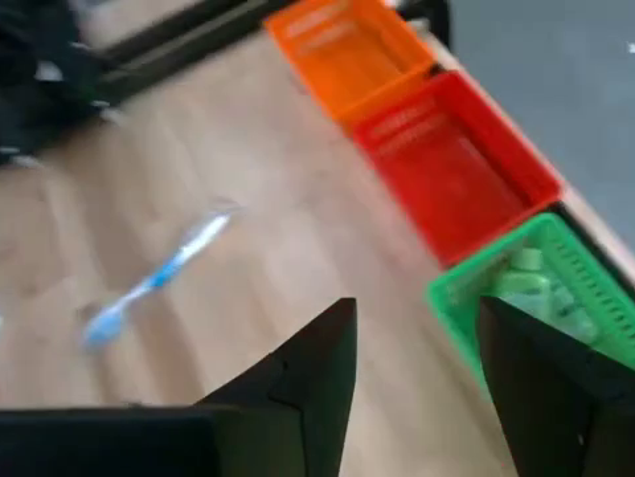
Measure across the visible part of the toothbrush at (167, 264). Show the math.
Real span ≈ 17.0 cm
Opposite edges: (86, 346), (221, 211)
Span in the image = √((221 - 86)² + (346 - 211)²) = 191 px
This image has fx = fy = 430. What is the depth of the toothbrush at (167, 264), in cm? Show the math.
Distance = focal length × real span / span in the image = 430 × 17.0 / 191 = 38.3 cm
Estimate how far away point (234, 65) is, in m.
0.49
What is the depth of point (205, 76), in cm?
49.4
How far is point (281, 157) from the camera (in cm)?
43.7
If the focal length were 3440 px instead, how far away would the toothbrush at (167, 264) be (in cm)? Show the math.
Distance = focal length × real span / span in the image = 3440 × 17.0 / 191 = 306.2 cm
